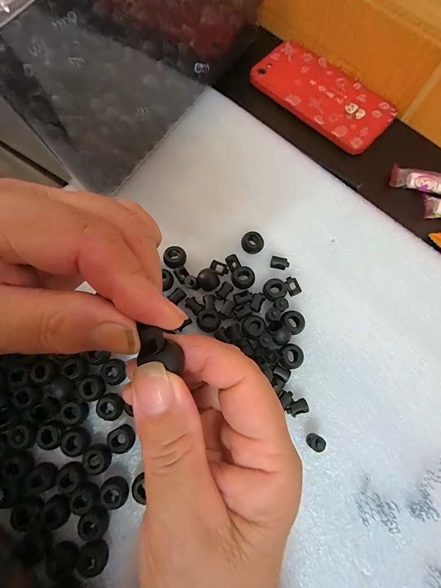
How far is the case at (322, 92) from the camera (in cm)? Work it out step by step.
Edges: (266, 55), (379, 135)
Real span ≈ 13.8 cm
Span in pixels = sqrt((379 - 266)^2 + (135 - 55)^2) = 138 px
Focal length ≈ 290 px
Distance from the camera = focal length * real span / span in pixels = 290 * 13.8 / 138 = 29.0 cm
